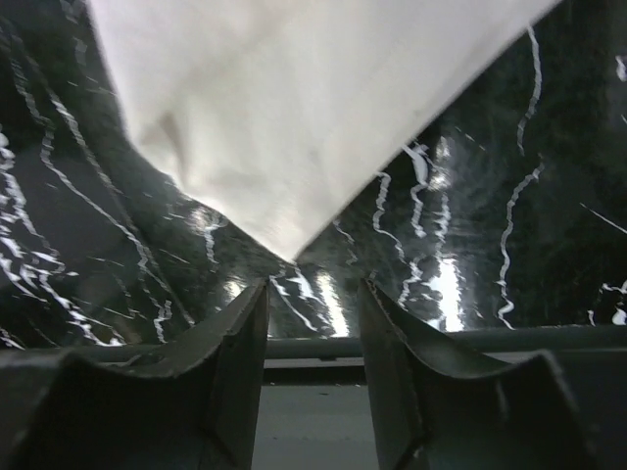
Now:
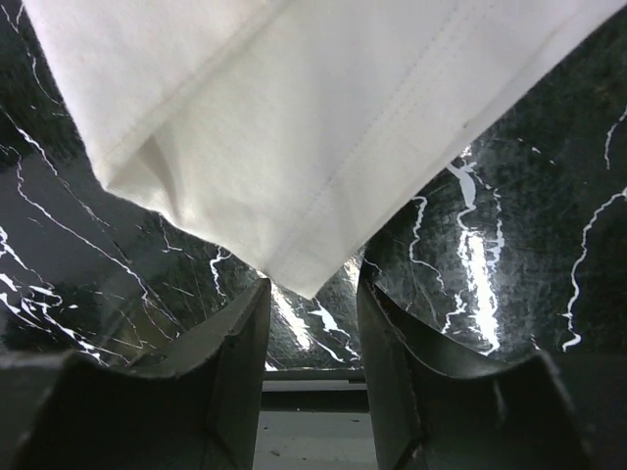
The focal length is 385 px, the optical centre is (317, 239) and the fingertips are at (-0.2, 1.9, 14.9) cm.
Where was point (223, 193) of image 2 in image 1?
[225, 163]
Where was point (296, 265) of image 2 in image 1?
[281, 231]
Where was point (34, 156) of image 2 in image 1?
[65, 126]
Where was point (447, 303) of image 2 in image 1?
[404, 270]
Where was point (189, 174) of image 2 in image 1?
[198, 145]
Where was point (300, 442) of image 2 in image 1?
[271, 418]
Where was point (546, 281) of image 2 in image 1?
[483, 251]
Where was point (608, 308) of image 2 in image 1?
[532, 276]
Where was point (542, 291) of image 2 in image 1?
[480, 260]
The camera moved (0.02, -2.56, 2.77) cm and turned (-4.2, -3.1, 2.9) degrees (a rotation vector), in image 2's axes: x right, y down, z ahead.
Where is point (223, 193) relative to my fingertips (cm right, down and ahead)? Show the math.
Match in image 1: (225, 163)
Lens distortion: small
Without the rotation = (225, 163) rotated by (4.2, 3.1, -2.9) degrees = (241, 139)
Shift in y = 139 − 193 = -54 px
Pixels from centre = 139 − 239 = -100 px
Depth = (focal length × move down − pixels from centre × move ahead) ÷ shift = (385 × (-2.56) − (-100) × 2.77) ÷ (-54) = (-985.6 − (-277)) ÷ (-54) = -708.6 ÷ (-54) = 13.1 cm
Right of the camera = (x − centre x) × depth ÷ focal length = (223 − 317) × 13.1 ÷ 385 = -3.2 cm
Down from the camera = (y − centre y) × depth ÷ focal length = (193 − 239) × 13.1 ÷ 385 = -1.6 cm
Offset = (right, down, depth) − fingertips = (-3.2, -1.6, 13.1) − (-0.2, 1.9, 14.9) = (-3.0, -3.5, -1.8) cm
Between the fingers? no
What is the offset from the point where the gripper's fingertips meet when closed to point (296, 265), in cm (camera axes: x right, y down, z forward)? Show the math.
Match in image 1: (281, 231)
Lens distortion: small
Without the rotation = (281, 231) rotated by (4.2, 3.1, -2.9) degrees = (301, 204)
Shift in y = 204 − 265 = -61 px
Pixels from centre = 204 − 239 = -35 px
Depth = (focal length × move down − pixels from centre × move ahead) ÷ shift = (385 × (-2.56) − (-35) × 2.77) ÷ (-61) = (-985.6 − (-96.95)) ÷ (-61) = -888.65 ÷ (-61) = 14.6 cm
Right of the camera = (x − centre x) × depth ÷ focal length = (296 − 317) × 14.6 ÷ 385 = -0.8 cm
Down from the camera = (y − centre y) × depth ÷ focal length = (265 − 239) × 14.6 ÷ 385 = 1.0 cm
Offset = (right, down, depth) − fingertips = (-0.8, 1.0, 14.6) − (-0.2, 1.9, 14.9) = (-0.6, -0.9, -0.3) cm
Between the fingers? maybe
